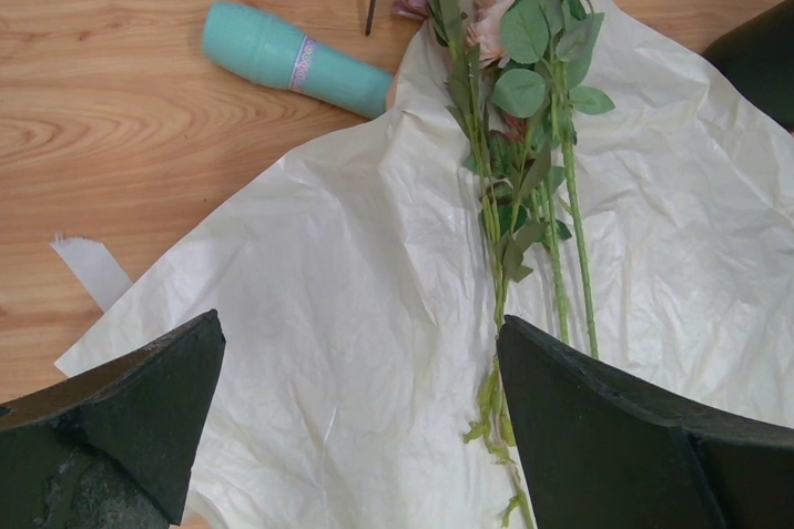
(1) In which direction, left or right, would the teal tube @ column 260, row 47 travel across the frame if it were brought toward the middle?
Solution: Right.
(2) When listing objects in order starting from the image's left edge, does the teal tube come after or before the gripper?
Solution: Before.
